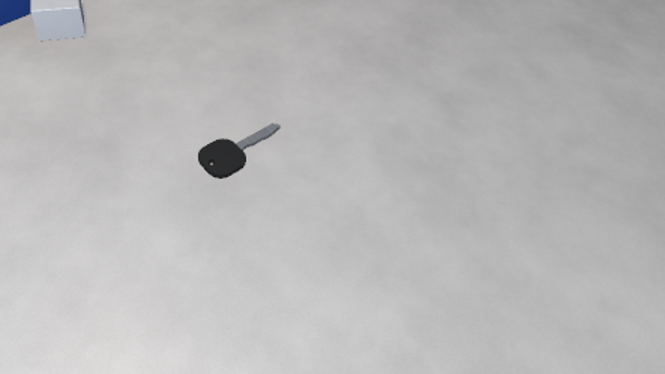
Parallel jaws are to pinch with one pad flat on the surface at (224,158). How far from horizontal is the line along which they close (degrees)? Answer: 90
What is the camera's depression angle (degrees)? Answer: 50
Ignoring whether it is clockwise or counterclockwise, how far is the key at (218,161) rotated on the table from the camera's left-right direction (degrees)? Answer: 45
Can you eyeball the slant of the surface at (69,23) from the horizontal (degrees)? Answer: 90
